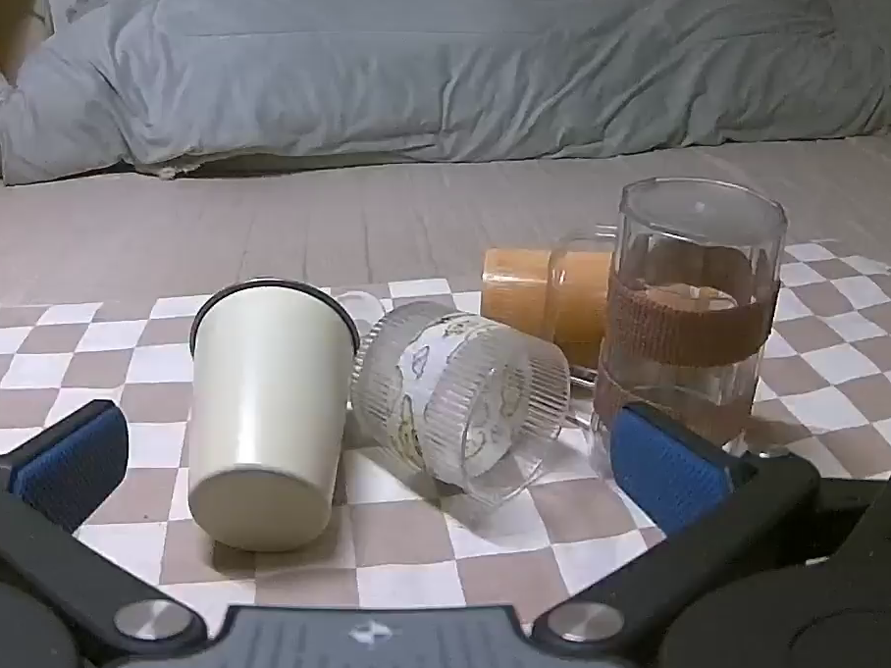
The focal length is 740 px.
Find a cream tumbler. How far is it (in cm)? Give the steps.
Pixel: (275, 350)
Endpoints: (191, 413), (345, 417)
Apparent size = sqrt((345 - 191)^2 + (417 - 413)^2) = 154 px
Physical size ≈ 6.7 cm
Distance from the camera = focal length * physical size / apparent size = 740 * 6.7 / 154 = 32.2 cm
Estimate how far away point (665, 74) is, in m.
1.11
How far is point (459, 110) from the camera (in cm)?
105.5
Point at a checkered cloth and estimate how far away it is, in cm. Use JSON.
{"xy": [869, 377], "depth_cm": 36.1}
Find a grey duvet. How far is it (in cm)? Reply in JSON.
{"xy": [439, 40], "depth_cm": 107.7}
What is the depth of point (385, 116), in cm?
104.2
